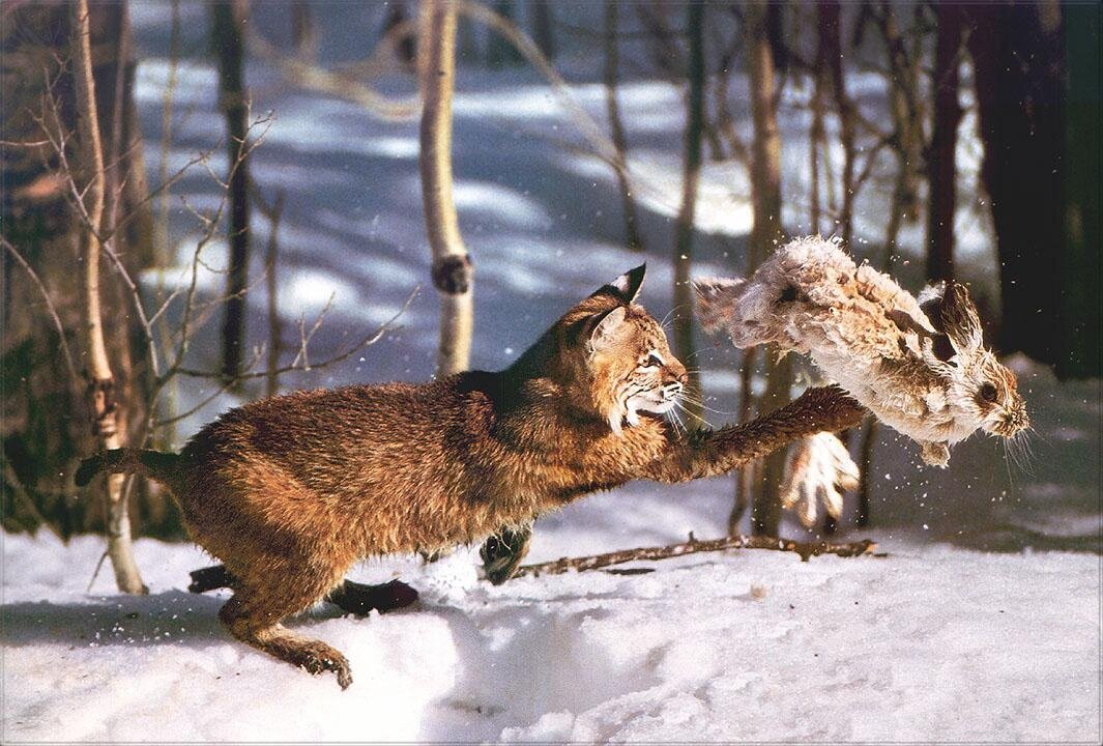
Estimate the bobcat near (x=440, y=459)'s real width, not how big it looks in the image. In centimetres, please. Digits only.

20

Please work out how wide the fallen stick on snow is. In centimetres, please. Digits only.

2

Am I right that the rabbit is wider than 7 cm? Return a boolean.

true

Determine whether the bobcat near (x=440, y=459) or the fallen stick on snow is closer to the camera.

bobcat

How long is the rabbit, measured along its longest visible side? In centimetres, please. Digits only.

45

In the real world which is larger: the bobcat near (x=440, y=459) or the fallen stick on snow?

bobcat

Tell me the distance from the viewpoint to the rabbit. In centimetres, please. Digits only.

190

